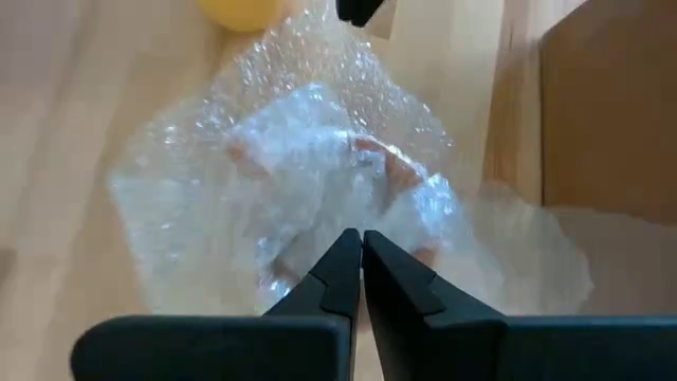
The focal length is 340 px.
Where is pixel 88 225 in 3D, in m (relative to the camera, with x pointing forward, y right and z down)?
(0.226, -0.166, 0.023)

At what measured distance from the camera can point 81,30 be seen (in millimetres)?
238

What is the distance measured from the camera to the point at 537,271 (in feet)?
0.824

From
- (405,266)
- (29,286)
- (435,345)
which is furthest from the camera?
(29,286)

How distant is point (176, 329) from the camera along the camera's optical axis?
3.5 cm

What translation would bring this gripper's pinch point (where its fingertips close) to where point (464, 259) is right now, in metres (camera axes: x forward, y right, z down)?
(0.137, 0.081, 0.030)

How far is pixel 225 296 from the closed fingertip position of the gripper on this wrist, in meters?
0.154

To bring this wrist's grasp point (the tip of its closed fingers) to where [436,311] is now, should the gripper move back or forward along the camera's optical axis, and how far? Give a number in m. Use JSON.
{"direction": "back", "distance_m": 0.050}

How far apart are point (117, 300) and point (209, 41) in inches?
7.39

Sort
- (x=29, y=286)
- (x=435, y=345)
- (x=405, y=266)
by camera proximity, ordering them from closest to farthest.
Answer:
(x=435, y=345)
(x=405, y=266)
(x=29, y=286)

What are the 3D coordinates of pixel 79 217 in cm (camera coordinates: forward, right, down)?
(22.6, -17.2, 1.7)

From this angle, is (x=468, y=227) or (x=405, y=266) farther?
(x=468, y=227)

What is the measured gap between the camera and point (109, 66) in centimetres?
23.7

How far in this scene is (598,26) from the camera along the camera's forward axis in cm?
22.6

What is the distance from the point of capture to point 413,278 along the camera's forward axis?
2.84 inches

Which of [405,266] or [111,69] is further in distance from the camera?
[111,69]

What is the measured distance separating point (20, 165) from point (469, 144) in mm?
310

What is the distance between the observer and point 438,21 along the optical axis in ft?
0.856

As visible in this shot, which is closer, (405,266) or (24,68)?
(405,266)

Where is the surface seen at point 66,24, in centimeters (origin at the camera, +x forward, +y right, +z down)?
(23.7, -19.0, -11.7)

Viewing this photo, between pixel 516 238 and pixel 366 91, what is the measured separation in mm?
155

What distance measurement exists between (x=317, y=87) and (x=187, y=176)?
4.32 inches

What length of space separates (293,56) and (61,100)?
0.161m

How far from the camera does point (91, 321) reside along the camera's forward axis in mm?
221

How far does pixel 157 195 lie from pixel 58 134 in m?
0.078

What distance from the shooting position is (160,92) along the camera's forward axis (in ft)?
0.781

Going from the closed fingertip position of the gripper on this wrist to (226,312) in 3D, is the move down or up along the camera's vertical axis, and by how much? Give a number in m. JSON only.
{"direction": "down", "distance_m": 0.061}
